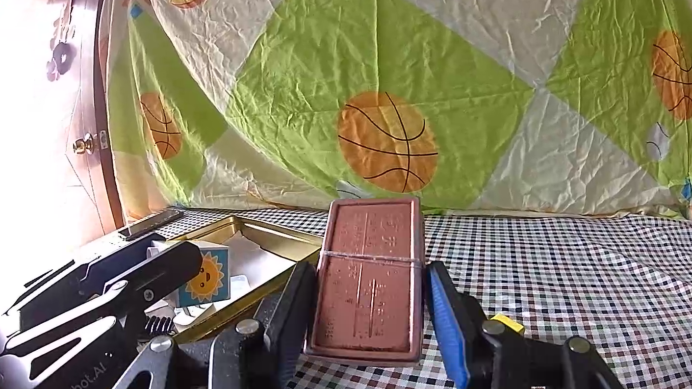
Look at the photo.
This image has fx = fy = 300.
Q: For the copper-brown rectangular box at pixel column 368, row 274, the stationary target, which direction must the block at pixel column 206, row 277 be moved horizontally in the image?
A: right
Q: Please say whether the copper-brown rectangular box at pixel column 368, row 274 is narrow enough for gripper fingers that open to 90 mm. (Y/N)
A: Y
